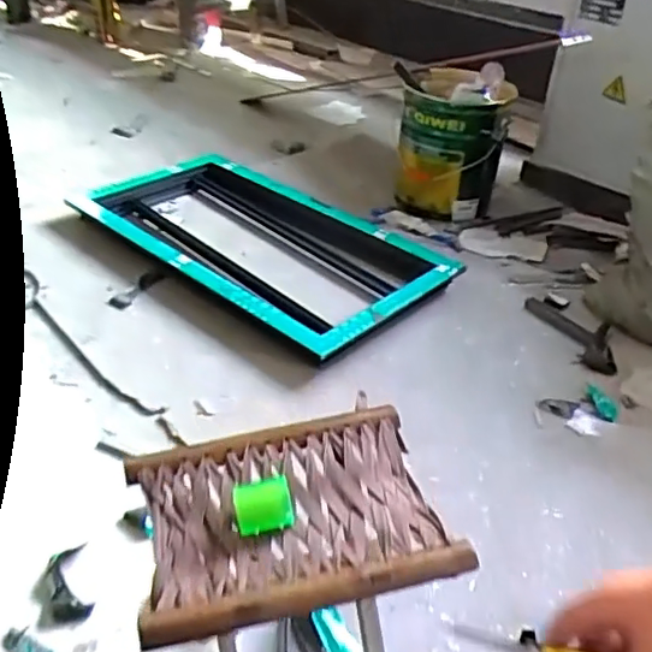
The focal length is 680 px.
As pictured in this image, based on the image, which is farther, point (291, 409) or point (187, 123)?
point (187, 123)

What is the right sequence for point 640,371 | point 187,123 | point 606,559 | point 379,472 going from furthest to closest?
1. point 187,123
2. point 640,371
3. point 606,559
4. point 379,472

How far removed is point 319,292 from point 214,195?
0.511 meters

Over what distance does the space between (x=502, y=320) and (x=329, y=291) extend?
15.68 inches

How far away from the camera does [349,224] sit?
5.657 ft

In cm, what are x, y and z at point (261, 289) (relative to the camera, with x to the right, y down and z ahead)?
(-13.9, -7.9, 147.3)

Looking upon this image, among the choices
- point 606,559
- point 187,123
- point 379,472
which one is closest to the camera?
point 379,472

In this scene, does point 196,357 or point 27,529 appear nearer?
point 27,529

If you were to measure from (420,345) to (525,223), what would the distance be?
719 mm

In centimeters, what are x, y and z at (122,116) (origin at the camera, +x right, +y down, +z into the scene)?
(-69.7, -71.8, 232.8)

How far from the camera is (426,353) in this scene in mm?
1388

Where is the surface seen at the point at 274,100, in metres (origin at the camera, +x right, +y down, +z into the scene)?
(-0.201, -0.885, 2.673)

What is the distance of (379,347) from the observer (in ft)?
4.433

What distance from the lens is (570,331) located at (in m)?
1.484

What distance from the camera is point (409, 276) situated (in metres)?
1.562

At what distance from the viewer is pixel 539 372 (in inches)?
54.15

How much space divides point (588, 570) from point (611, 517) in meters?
0.120

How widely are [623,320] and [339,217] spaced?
71.8 centimetres

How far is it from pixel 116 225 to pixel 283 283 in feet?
1.396

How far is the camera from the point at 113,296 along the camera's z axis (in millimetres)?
1470

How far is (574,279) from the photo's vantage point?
1667 millimetres

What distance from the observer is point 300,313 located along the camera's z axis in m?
1.417

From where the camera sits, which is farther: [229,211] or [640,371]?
[229,211]
